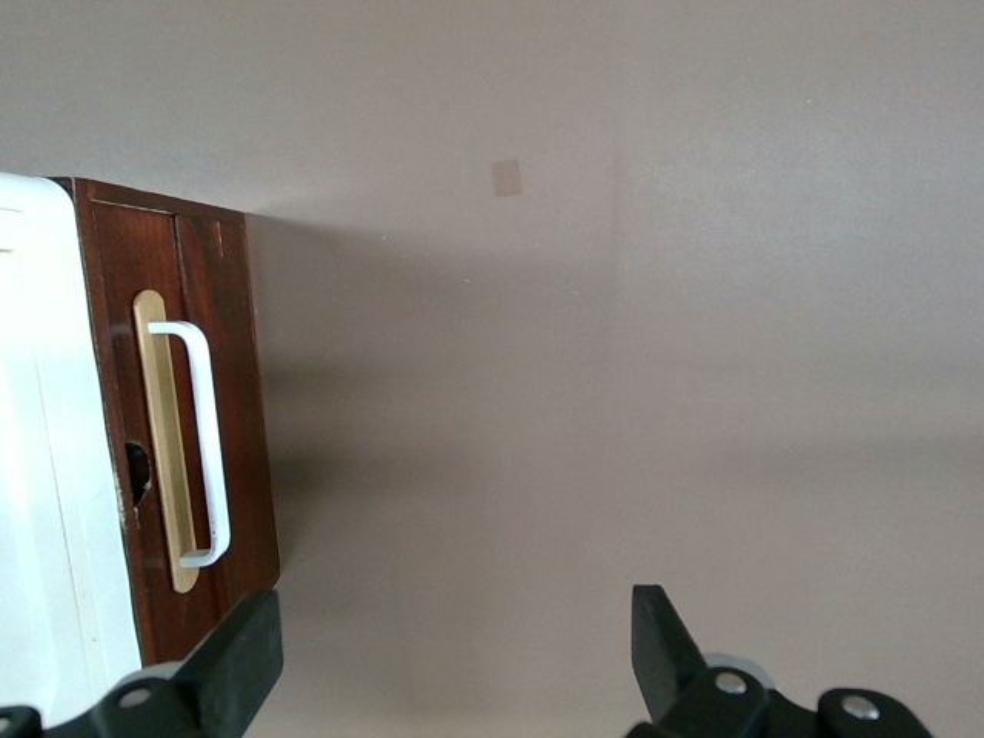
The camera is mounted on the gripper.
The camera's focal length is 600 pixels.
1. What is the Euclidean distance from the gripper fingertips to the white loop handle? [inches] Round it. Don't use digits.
twelve inches
